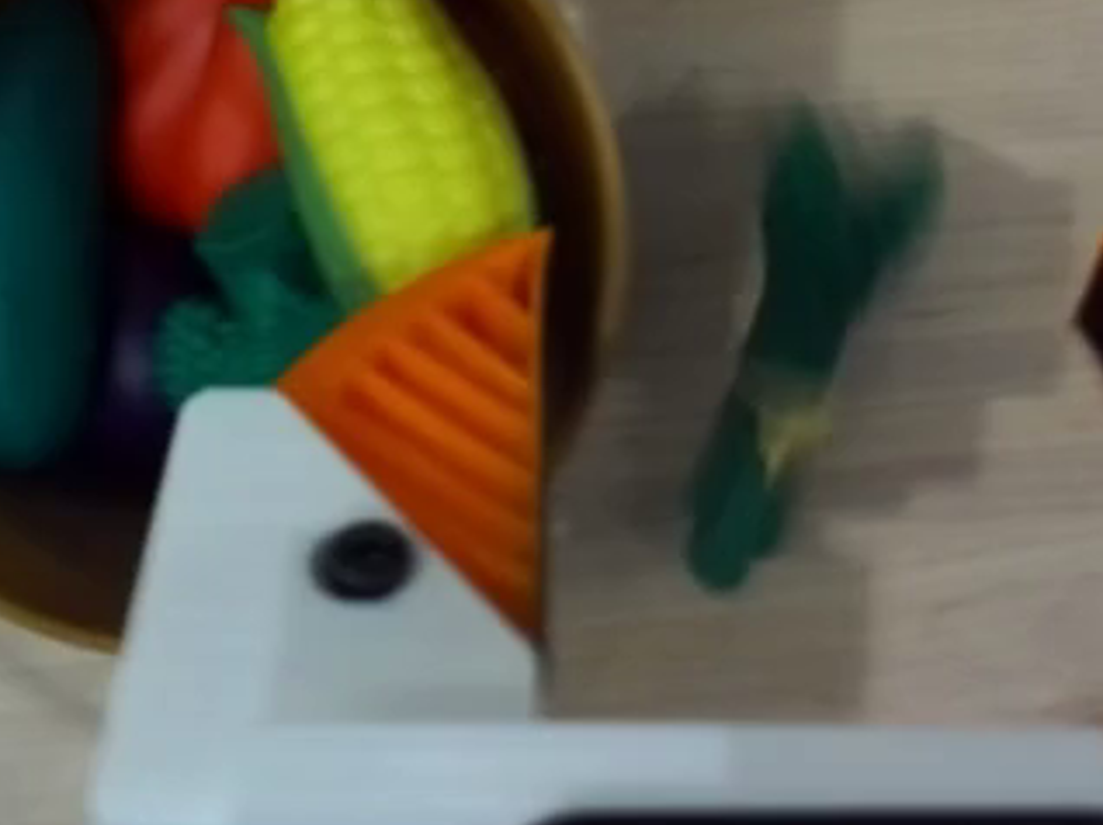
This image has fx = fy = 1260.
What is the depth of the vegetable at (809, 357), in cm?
28.5
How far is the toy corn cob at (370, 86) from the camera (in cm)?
19.8
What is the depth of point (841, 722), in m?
0.301
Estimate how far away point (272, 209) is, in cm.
20.9
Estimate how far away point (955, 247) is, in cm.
28.9
